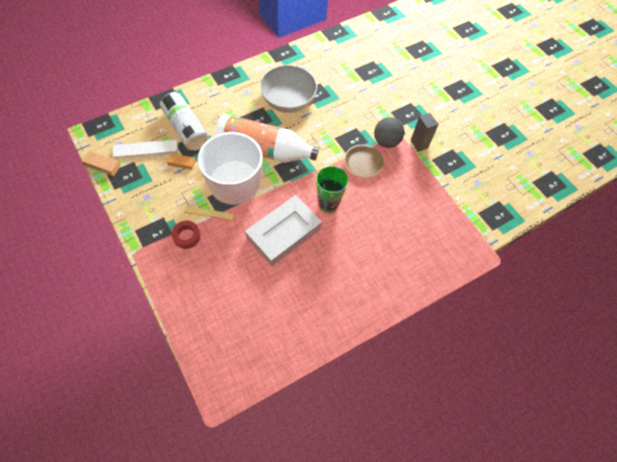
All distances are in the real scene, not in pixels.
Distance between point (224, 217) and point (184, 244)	9.8 centimetres
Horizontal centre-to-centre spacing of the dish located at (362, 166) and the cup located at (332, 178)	13.1 centimetres
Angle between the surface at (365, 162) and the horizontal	0 deg
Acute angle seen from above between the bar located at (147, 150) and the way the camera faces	77 deg
